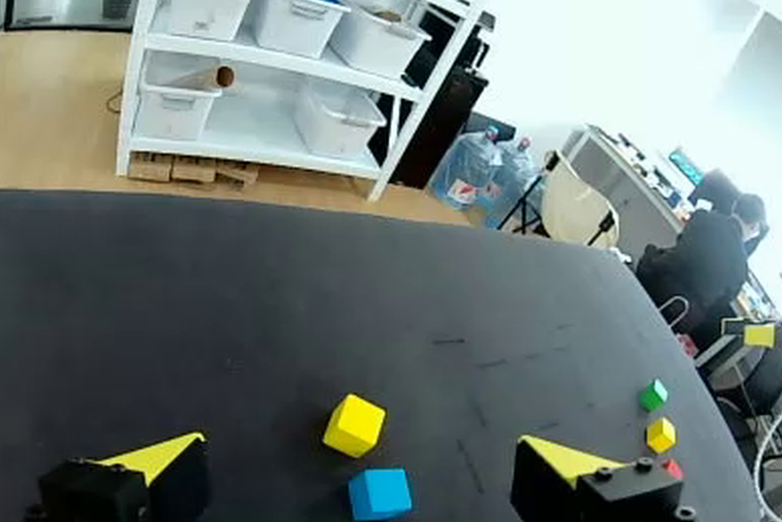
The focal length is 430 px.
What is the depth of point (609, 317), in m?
0.622
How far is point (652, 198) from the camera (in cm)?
201.5
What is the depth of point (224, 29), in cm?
113.3
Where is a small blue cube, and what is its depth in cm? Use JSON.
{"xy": [377, 490], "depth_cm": 25.1}
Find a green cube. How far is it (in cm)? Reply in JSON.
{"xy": [656, 394], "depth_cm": 47.6}
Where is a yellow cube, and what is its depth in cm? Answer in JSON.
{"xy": [351, 434], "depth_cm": 27.2}
